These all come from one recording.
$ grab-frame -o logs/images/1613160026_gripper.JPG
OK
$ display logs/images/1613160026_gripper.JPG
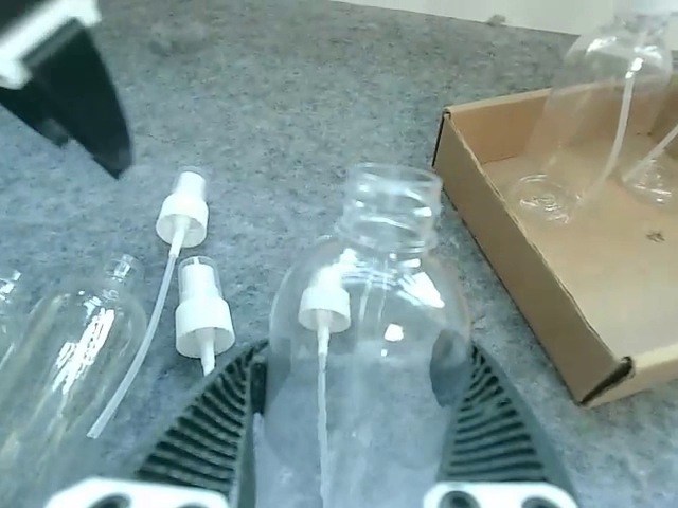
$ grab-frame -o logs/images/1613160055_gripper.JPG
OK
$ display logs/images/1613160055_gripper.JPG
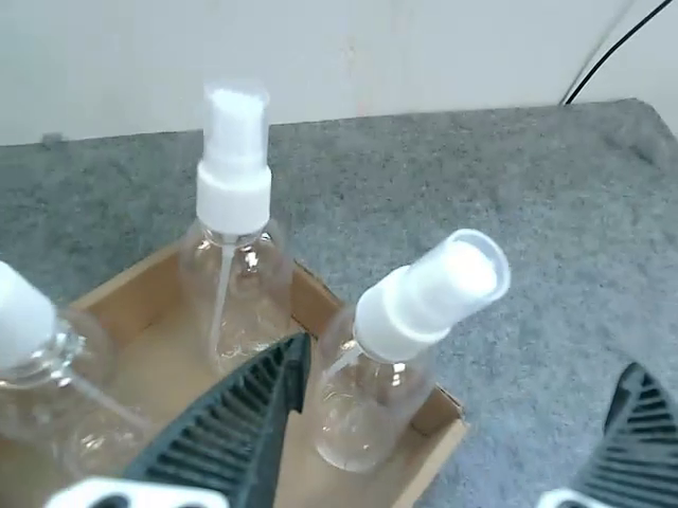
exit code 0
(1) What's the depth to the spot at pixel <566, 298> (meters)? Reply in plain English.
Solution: The camera is 0.285m from the spot at pixel <566, 298>.
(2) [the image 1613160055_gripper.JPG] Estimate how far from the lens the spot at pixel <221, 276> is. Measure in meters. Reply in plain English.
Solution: Maybe 0.172m.
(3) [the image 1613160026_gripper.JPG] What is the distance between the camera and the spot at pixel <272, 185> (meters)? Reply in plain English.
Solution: Maybe 0.266m.
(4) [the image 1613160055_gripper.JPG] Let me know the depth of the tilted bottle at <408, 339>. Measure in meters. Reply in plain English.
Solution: I'd estimate 0.121m.
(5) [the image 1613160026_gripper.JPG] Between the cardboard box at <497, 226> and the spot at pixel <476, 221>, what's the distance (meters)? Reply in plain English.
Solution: That's roughly 0.020m.
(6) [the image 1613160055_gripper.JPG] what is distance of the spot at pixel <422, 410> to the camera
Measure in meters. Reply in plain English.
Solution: Its depth is about 0.212m.
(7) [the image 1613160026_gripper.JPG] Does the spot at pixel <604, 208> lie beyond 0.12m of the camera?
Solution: Yep
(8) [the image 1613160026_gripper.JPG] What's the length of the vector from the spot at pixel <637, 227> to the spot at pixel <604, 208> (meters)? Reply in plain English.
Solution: Close to 0.019m.
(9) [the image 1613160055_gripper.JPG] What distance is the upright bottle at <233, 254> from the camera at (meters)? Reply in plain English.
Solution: Around 0.164m.
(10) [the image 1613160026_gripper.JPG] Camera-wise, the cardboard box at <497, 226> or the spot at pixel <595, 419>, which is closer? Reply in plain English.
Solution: The closer one is the spot at pixel <595, 419>.
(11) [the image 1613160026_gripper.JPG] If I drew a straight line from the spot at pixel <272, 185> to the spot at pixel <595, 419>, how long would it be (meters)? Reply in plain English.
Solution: Approximately 0.190m.
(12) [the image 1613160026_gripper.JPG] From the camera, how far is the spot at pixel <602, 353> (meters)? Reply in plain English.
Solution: Roughly 0.168m.
